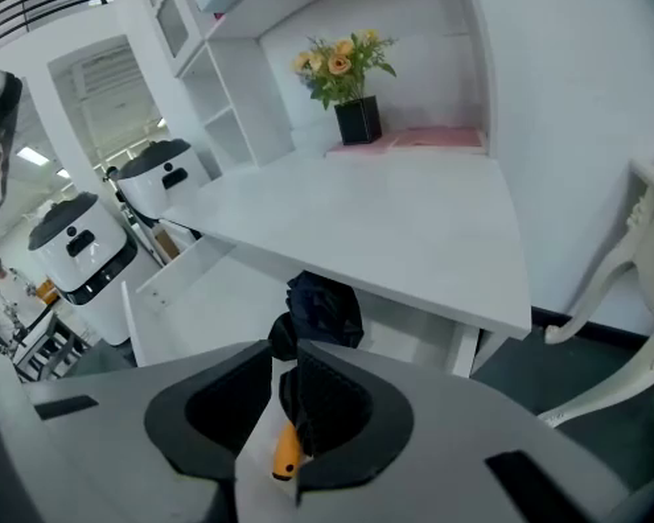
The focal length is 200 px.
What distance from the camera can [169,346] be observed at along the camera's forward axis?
297 mm

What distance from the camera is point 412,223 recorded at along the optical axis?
0.779 ft

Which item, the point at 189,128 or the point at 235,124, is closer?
the point at 235,124

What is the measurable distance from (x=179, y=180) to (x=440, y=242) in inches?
50.60

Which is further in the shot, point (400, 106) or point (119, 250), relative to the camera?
point (119, 250)

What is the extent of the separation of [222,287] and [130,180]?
3.381ft

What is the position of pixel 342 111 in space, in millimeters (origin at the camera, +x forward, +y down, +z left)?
(443, -386, -56)

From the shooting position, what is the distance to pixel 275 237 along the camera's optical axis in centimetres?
28.7

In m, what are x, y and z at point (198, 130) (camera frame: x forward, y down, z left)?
(0.986, -0.884, 0.831)

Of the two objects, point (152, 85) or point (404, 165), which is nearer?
point (404, 165)

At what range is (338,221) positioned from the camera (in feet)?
0.915

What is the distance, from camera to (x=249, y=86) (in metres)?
0.518

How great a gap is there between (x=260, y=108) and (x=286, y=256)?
2.220 ft

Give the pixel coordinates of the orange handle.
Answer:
(283, 451)

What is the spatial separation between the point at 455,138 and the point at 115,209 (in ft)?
5.598

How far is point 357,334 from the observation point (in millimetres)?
240

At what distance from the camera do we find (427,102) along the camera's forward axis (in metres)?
0.454

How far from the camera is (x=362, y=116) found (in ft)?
1.425
